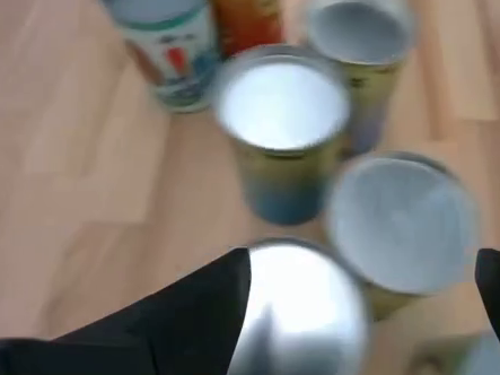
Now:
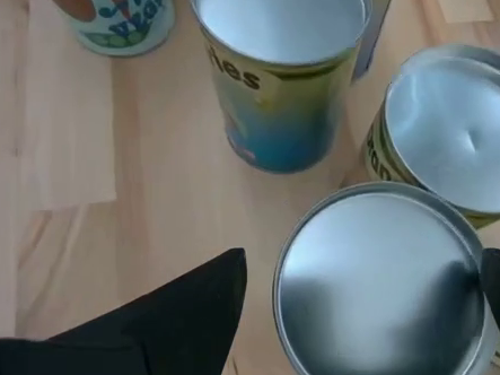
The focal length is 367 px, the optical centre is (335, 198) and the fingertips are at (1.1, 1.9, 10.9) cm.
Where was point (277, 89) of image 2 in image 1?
[268, 164]
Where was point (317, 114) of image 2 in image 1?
[303, 185]
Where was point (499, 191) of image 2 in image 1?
[419, 273]
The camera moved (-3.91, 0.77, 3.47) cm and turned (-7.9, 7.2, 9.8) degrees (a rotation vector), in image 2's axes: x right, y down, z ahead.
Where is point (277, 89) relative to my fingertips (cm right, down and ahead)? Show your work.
In image 1: (268, 164)
Lens distortion: small
Without the rotation = (268, 164) rotated by (7.9, -7.2, -9.8) degrees = (208, 127)
Parallax in x = 208 - 277 = -69 px
Pixels from centre = 208 - 335 = -127 px
Depth = (focal length * move right - pixels from centre * move ahead) / parallax = (367 * (-3.91) - (-127) * 3.47) / (-69) = (-1434.97 - (-440.69)) / (-69) = -994.28 / (-69) = 14.4 cm
Right of the camera = (x - centre x) * depth / focal length = (277 - 335) * 14.4 / 367 = -2.3 cm
Down from the camera = (y - centre y) * depth / focal length = (89 - 198) * 14.4 / 367 = -4.3 cm
Offset = (right, down, depth) - fingertips = (-2.3, -4.3, 14.4) - (1.1, 1.9, 10.9) = (-3.4, -6.2, 3.5) cm
Between the fingers? no
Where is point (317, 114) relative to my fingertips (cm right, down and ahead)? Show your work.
In image 1: (303, 185)
Lens distortion: small
Without the rotation = (303, 185) rotated by (7.9, -7.2, -9.8) degrees = (249, 143)
Parallax in x = 249 - 317 = -68 px
Pixels from centre = 249 - 335 = -86 px
Depth = (focal length * move right - pixels from centre * move ahead) / parallax = (367 * (-3.91) - (-86) * 3.47) / (-68) = (-1434.97 - (-298.42)) / (-68) = -1136.55 / (-68) = 16.7 cm
Right of the camera = (x - centre x) * depth / focal length = (317 - 335) * 16.7 / 367 = -0.8 cm
Down from the camera = (y - centre y) * depth / focal length = (114 - 198) * 16.7 / 367 = -3.8 cm
Offset = (right, down, depth) - fingertips = (-0.8, -3.8, 16.7) - (1.1, 1.9, 10.9) = (-1.9, -5.7, 5.8) cm
Between the fingers? no
